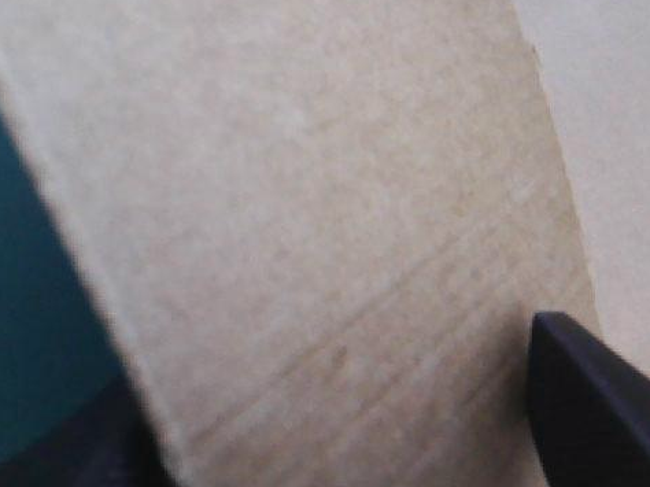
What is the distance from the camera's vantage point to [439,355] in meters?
0.107

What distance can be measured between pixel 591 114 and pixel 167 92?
143 millimetres

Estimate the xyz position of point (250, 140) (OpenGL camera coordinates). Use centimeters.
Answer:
(-0.9, 1.2, -8.2)

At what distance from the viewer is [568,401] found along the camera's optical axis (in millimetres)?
100

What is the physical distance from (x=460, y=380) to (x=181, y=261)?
56 mm

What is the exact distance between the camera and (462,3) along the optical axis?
128 millimetres

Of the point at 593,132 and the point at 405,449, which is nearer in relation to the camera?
the point at 405,449

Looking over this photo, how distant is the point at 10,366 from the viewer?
188 millimetres

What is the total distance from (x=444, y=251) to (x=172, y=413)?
55 mm

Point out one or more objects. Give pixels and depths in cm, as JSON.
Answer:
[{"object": "faintly ribbed brown board box", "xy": [316, 169], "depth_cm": 9.0}]

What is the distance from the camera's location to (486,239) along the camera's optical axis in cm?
12.2

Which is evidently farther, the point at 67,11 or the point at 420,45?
the point at 420,45

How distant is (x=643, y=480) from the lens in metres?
0.076

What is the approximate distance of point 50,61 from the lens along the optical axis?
0.213ft

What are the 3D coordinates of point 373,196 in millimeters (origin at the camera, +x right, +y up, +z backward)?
(7, 7, -98)

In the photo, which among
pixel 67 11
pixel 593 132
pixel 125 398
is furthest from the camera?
pixel 593 132

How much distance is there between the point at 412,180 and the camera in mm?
107

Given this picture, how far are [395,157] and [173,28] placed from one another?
0.136 feet
